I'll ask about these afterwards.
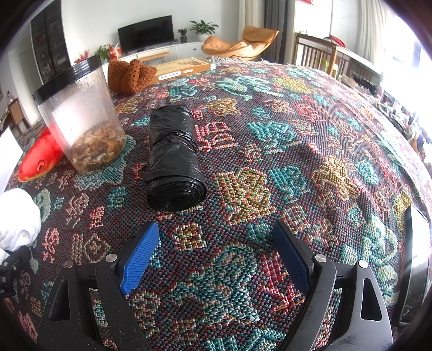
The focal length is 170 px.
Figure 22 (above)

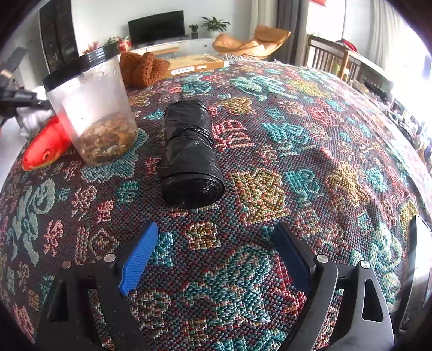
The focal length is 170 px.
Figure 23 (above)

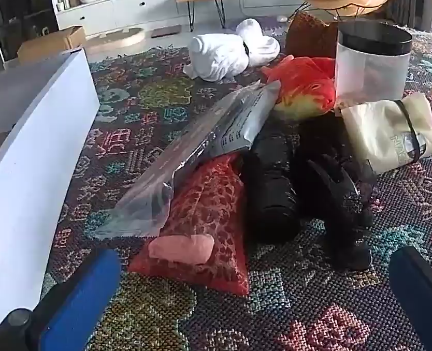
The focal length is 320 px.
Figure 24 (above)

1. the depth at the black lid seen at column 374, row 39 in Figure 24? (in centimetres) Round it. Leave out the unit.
27
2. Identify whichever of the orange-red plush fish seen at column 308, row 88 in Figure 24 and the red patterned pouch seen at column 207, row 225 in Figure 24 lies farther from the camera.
orange-red plush fish
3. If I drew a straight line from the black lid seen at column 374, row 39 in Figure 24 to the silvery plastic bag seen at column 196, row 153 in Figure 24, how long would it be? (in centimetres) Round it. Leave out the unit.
21
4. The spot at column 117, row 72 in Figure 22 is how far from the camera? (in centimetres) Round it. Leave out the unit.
26
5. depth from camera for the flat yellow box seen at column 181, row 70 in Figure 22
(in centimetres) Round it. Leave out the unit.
33
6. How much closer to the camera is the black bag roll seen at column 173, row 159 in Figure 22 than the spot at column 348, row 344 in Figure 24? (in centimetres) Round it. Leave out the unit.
6
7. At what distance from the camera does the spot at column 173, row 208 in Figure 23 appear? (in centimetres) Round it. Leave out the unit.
13
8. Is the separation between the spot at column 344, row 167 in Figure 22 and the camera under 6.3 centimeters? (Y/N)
N
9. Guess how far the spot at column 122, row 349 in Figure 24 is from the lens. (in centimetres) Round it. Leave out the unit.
20
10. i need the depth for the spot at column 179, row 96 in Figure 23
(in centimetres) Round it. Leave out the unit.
25
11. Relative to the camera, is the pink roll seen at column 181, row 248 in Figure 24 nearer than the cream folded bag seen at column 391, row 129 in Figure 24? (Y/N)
Y
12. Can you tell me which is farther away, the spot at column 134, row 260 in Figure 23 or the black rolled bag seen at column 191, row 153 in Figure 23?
black rolled bag seen at column 191, row 153 in Figure 23
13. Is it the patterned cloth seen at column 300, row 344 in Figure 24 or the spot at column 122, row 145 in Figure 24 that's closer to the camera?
patterned cloth seen at column 300, row 344 in Figure 24
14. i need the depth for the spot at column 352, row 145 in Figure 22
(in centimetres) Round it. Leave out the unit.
18
